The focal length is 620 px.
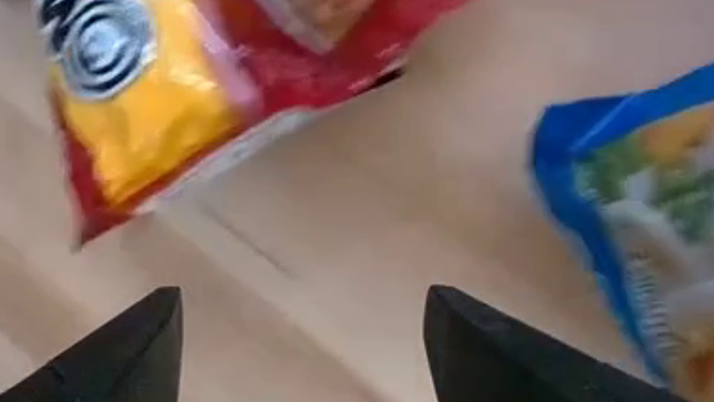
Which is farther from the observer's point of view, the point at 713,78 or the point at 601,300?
the point at 601,300

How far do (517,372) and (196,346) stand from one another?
123 mm

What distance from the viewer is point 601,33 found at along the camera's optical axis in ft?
0.445

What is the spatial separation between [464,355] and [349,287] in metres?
0.071

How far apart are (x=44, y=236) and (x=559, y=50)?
0.163 m

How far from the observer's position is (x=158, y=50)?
0.426 feet

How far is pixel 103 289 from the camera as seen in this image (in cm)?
18.9

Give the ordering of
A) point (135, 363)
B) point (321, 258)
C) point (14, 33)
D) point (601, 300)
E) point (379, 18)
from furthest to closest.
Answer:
point (14, 33) > point (321, 258) > point (601, 300) > point (379, 18) > point (135, 363)

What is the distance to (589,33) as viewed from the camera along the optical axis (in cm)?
13.6

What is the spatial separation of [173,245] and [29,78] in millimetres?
76

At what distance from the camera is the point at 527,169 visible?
143 mm

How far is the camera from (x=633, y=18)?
134 millimetres

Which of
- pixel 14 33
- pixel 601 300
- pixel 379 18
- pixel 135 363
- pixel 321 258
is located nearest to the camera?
pixel 135 363

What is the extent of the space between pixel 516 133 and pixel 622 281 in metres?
0.039

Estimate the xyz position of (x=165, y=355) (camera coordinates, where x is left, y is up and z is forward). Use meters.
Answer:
(0.028, -0.023, 0.088)

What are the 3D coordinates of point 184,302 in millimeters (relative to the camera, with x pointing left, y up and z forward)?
(51, -30, 179)

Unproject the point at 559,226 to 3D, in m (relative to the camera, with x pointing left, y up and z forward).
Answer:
(-0.040, -0.005, 0.134)

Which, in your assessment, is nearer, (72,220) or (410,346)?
(410,346)

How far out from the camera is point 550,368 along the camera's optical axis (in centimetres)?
7.7

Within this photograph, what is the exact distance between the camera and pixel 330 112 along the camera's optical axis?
0.157 metres

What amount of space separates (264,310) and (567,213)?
0.273ft

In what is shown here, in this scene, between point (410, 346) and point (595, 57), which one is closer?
point (595, 57)

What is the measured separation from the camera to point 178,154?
0.131 m
